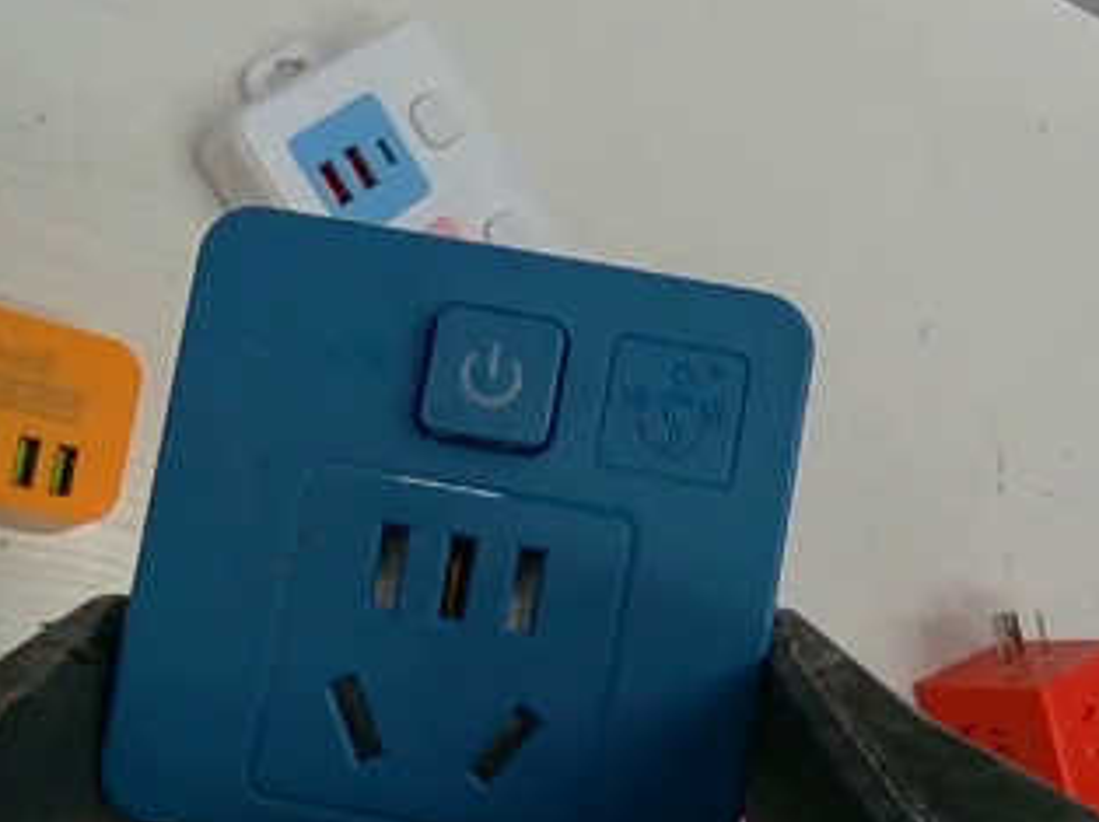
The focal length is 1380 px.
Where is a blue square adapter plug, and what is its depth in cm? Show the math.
Position in the image: (456, 592)
Edges: (151, 505), (771, 616)
Size in the image = √((771 - 151)² + (616 - 505)²) = 630 px
True size ≈ 5.9 cm
Distance from the camera = focal length · true size / size in the image = 1380 · 5.9 / 630 = 12.9 cm
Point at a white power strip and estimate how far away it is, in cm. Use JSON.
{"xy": [369, 134], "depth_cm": 40.2}
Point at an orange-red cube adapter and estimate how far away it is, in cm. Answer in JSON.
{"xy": [1055, 704], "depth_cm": 48.4}
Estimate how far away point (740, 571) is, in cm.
12.8
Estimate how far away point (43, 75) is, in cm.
38.1
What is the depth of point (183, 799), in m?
0.125
